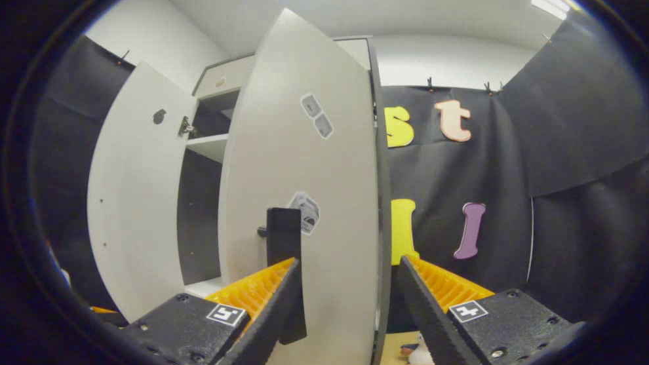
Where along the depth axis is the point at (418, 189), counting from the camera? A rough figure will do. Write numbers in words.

Seventy-seven centimetres

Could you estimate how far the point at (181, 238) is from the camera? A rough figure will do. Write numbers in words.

Forty-five centimetres

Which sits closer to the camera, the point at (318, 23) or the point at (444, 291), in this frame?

The point at (444, 291)

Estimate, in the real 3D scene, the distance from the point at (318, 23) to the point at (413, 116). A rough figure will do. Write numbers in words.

One hundred thirty-three centimetres

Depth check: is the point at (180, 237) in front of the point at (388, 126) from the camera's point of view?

Yes

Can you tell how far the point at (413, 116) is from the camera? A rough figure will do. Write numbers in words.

Ninety centimetres

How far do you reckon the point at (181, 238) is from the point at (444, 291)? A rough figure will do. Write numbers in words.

Fifty-nine centimetres

